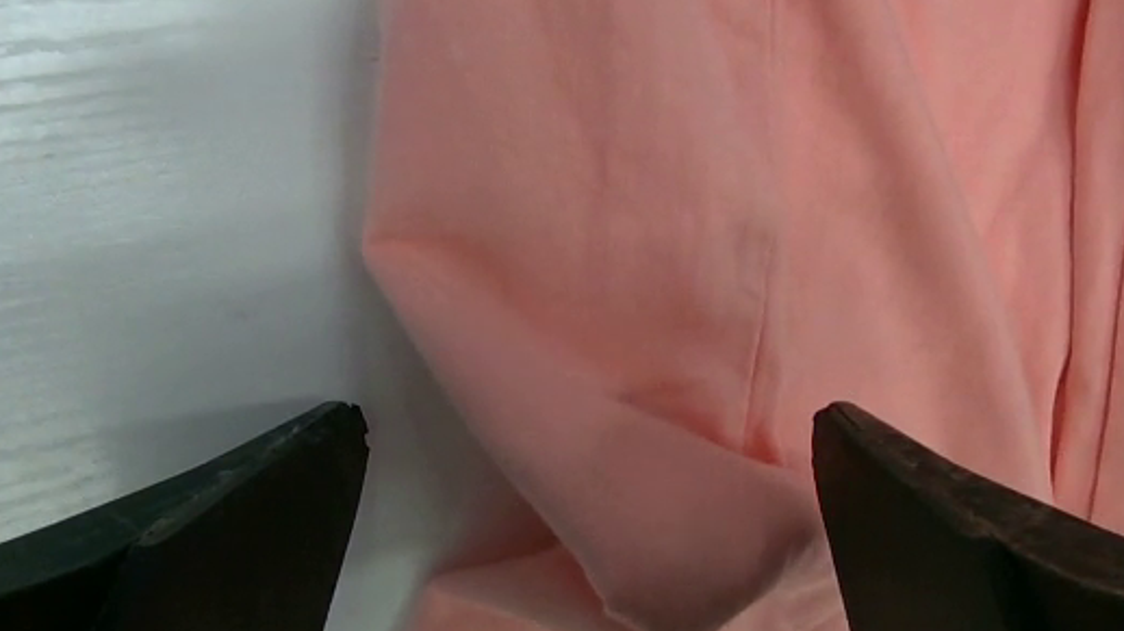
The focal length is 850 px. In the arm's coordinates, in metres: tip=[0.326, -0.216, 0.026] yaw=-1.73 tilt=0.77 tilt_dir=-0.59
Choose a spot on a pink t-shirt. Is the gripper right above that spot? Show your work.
Pink t-shirt: pixel (780, 178)
Going straight down, the gripper lands at: (578, 412)
Offset right in the image ≈ 0.045 m
Offset up in the image ≈ 0.039 m
Image right, in the arm's axes = (cos(yaw), sin(yaw)) = (cos(-1.73), sin(-1.73)) = (-0.159, -0.987)
Image up, in the arm's axes = (-sin(yaw), cos(yaw)) = (0.987, -0.159)
Move = offset right × image right + offset up × image up = 0.045 × (-0.159, -0.987) + 0.039 × (0.987, -0.159) = (0.031, -0.051) m
Target = tip + move = (0.326, -0.216) + (0.031, -0.051) = (0.357, -0.267) m
Distance to move = √(0.031² + (-0.051)²) = 0.060 m
Lined up (within 0.02 m)? 0.060 ≥ 0.02, so no
